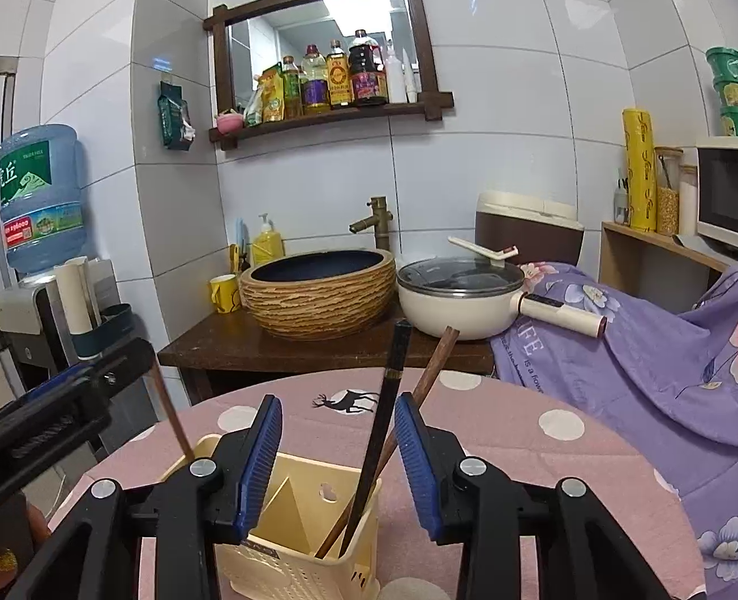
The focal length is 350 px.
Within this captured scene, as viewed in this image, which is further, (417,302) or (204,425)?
(417,302)

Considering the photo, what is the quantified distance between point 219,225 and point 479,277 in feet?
2.798

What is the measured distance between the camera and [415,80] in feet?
2.907

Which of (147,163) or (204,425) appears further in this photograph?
(147,163)

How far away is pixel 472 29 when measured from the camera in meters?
0.813

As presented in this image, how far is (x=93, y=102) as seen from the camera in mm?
619

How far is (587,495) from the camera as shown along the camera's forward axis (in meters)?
0.065

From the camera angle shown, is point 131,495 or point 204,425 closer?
point 131,495

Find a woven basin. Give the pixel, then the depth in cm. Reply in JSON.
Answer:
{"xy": [321, 294], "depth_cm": 69.4}

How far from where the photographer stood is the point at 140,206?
70.7 centimetres

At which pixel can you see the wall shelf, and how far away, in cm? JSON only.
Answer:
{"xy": [329, 116], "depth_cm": 89.5}

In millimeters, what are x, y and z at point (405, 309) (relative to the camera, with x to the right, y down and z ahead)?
(78, 20, 740)

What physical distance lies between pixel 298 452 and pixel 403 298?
15.77 inches

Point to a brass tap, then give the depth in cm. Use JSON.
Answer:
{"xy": [377, 223], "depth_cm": 97.0}

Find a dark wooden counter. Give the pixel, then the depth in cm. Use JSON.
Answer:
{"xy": [227, 345], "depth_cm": 78.1}

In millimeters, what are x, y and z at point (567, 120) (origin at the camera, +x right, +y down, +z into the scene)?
(644, -570, 868)

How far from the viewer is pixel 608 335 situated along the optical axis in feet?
1.751

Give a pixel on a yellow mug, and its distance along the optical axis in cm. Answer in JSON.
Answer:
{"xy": [226, 294], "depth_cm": 99.7}

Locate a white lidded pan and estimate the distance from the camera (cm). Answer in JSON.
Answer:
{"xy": [459, 300], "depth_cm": 63.6}

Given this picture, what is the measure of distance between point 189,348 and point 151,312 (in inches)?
6.30

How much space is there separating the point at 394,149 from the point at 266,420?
101.5cm

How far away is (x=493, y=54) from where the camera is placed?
834mm

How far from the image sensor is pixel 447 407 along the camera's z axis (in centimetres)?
49.6
